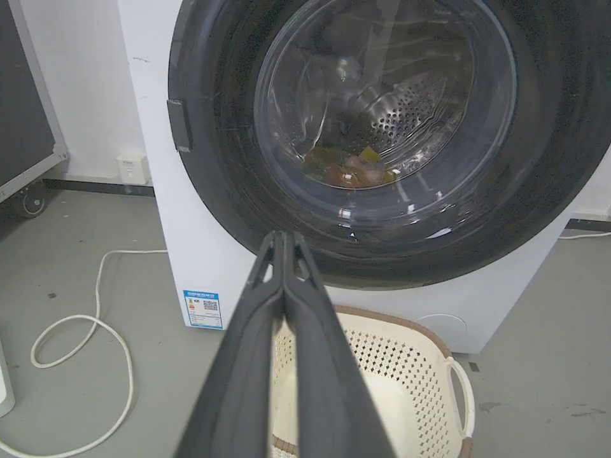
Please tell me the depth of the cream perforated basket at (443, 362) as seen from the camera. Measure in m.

Roughly 0.504 m.

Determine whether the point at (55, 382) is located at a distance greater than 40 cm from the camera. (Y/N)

Y

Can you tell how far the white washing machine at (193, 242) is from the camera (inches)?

Approximately 20.0 in.

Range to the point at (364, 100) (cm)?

It's about 40.5 cm away.

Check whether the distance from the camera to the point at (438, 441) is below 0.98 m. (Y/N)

Y

